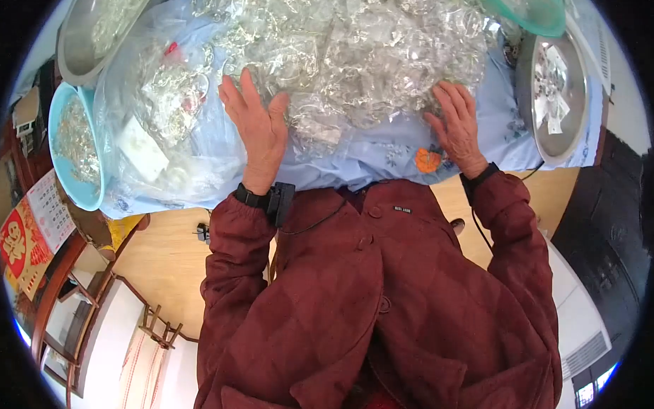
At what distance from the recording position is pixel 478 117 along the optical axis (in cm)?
32.4

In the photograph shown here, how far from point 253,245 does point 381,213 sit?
19.8 cm

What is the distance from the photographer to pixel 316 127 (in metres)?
0.320

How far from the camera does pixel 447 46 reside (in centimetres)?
21.7

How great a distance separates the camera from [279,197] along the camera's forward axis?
31.9 cm

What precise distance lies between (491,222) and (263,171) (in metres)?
0.369

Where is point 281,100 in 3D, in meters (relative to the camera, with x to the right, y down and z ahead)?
(-0.061, -0.139, 0.263)

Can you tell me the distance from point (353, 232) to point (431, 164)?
213 mm

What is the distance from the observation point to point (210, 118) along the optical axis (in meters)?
0.316

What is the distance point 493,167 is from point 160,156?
600 mm

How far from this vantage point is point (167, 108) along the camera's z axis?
271 mm

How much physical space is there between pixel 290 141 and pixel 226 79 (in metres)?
0.153

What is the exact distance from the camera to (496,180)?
26.8 centimetres

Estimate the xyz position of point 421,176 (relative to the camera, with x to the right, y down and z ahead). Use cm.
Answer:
(18.8, -5.5, 40.4)

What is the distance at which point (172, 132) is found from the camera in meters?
0.294

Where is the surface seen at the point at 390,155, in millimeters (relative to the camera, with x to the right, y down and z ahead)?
(113, -88, 369)

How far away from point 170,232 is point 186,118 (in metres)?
1.485

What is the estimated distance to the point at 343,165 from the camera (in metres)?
0.359
